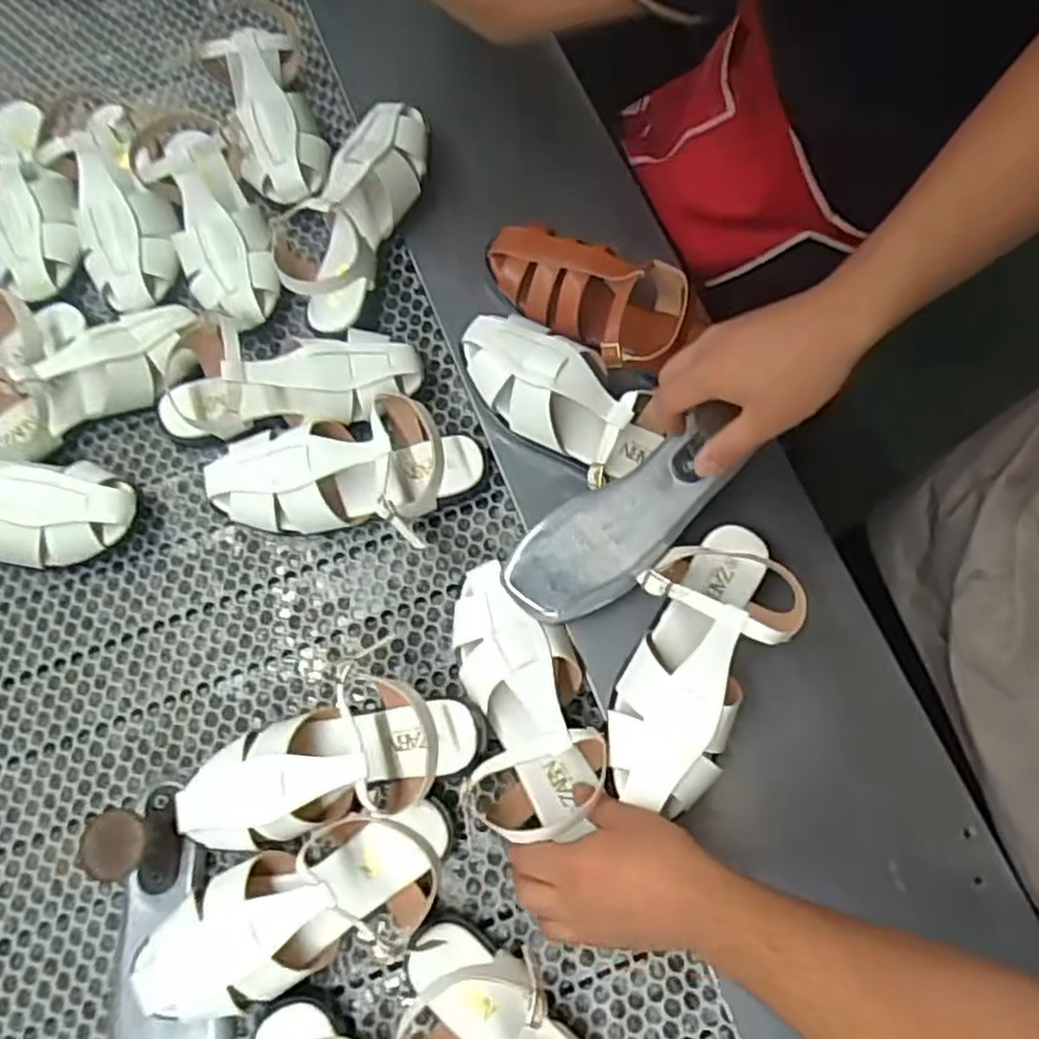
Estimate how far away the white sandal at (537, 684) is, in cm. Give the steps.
Edges: (497, 560), (509, 843)
Actual span ≈ 22.8 cm
Span in pixels = sqrt((509 - 497)^2 + (843 - 560)^2) = 283 px
Focal length ≈ 750 px
Depth = focal length * actual span / span in pixels = 750 * 22.8 / 283 = 60.4 cm
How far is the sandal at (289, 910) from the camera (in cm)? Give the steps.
Edges: (134, 995), (448, 824)
Actual span ≈ 26.6 cm
Span in pixels = sqrt((448 - 134)^2 + (995 - 824)^2) = 358 px
Depth = focal length * actual span / span in pixels = 750 * 26.6 / 358 = 55.7 cm
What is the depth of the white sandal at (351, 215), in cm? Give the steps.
Edges: (420, 111), (311, 328)
Actual span ≈ 23.6 cm
Span in pixels = sqrt((420 - 311)^2 + (328 - 111)^2) = 243 px
Depth = focal length * actual span / span in pixels = 750 * 23.6 / 243 = 72.8 cm
